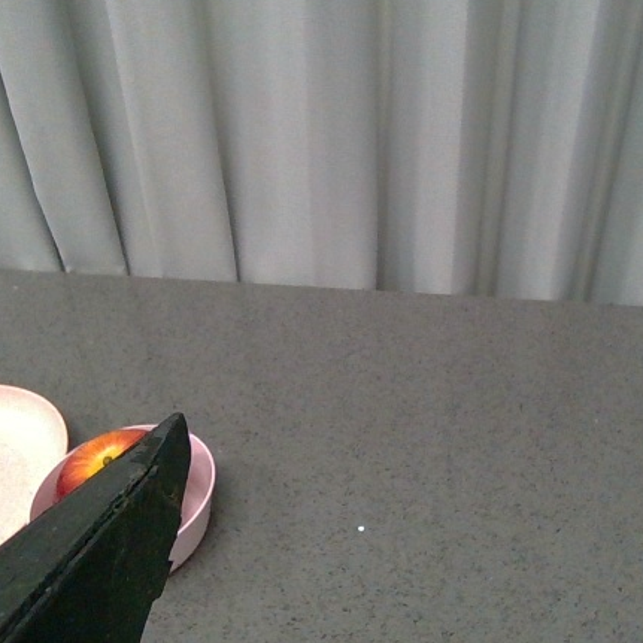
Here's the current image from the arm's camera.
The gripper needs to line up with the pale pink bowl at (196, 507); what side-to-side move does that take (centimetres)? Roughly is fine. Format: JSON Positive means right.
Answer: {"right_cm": -13}
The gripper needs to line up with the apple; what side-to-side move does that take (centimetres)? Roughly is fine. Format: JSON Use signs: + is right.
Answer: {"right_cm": -22}
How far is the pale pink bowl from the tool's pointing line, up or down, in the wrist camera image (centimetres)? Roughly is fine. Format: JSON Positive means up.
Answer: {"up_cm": -27}
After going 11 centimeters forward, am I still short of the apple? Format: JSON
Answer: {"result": true}
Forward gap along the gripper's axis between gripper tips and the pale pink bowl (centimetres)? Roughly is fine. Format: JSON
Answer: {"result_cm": 21}
